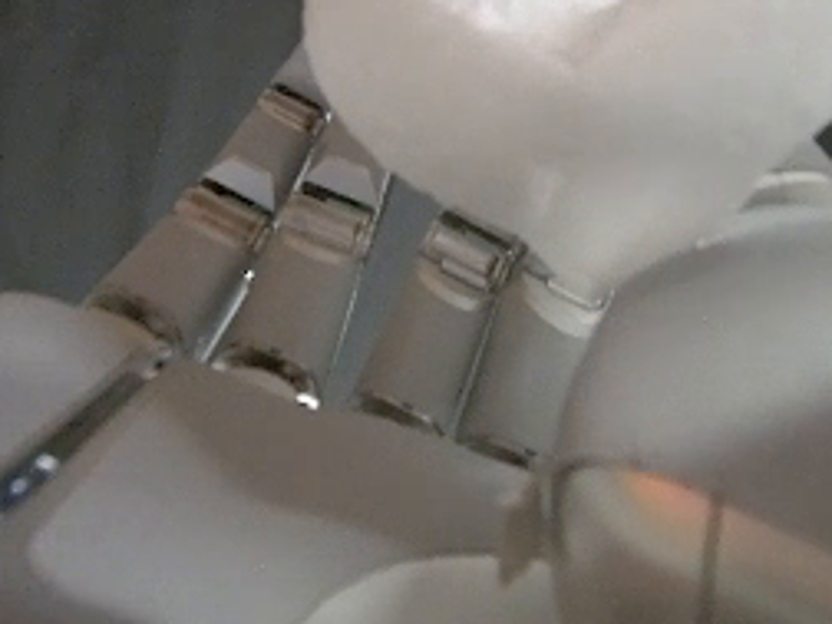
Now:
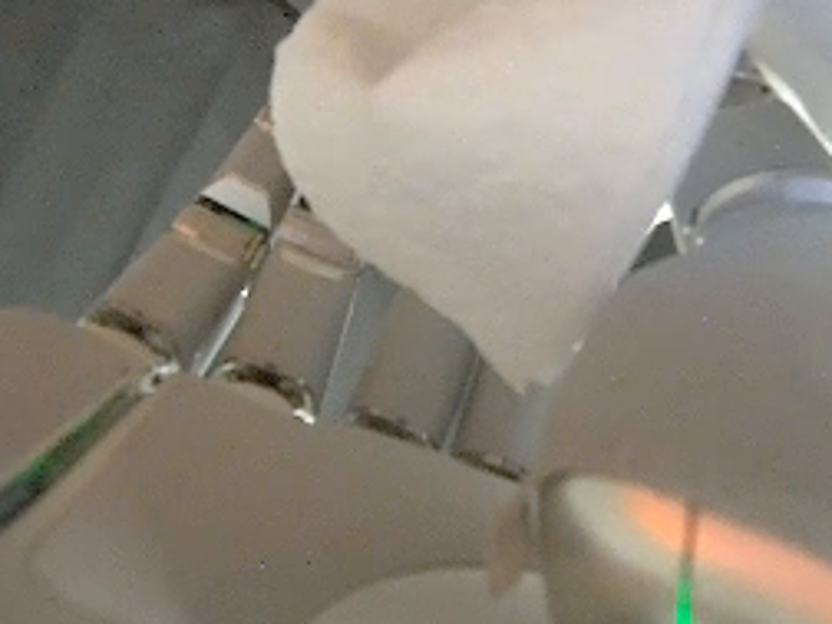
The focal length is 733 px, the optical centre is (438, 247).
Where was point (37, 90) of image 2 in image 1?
[176, 0]
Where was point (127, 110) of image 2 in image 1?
out of view
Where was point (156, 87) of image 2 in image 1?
out of view
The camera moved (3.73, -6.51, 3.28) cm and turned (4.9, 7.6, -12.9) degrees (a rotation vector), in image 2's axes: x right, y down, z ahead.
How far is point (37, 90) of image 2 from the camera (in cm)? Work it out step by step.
In image 1: (176, 0)
Lens distortion: small, but non-square pixels can throw off triangulation
Depth ≈ 44.0 cm
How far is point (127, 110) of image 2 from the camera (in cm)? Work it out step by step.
In image 1: out of view, so can't triangulate
Depth ≈ 45.3 cm
